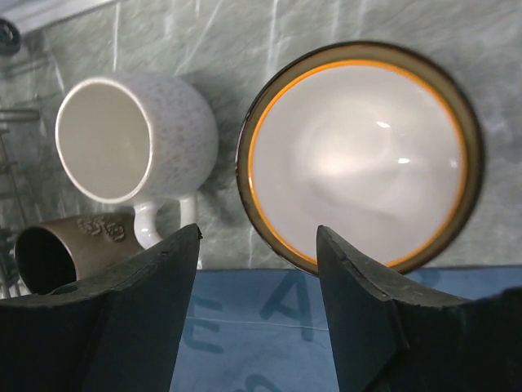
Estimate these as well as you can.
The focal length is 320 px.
how much to nudge the hand left or right for the white mug at pixel [129, 135]
Report lengths in centimeters. A rough figure will do.
Answer: 10 cm to the left
Figure out whether the wider brown-rimmed ceramic bowl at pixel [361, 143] lies left or right of the hand.
Answer: right
What's the along-axis gap between the gripper tips and the wider brown-rimmed ceramic bowl? Report lengths in centimeters. A rough figure will do.
Answer: 6 cm
if the hand moves 20 cm straight ahead, does it still fall short of the white mug at pixel [129, 135]
Answer: no
Under 40 cm from my fingertips to the blue placemat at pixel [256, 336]?
Answer: yes
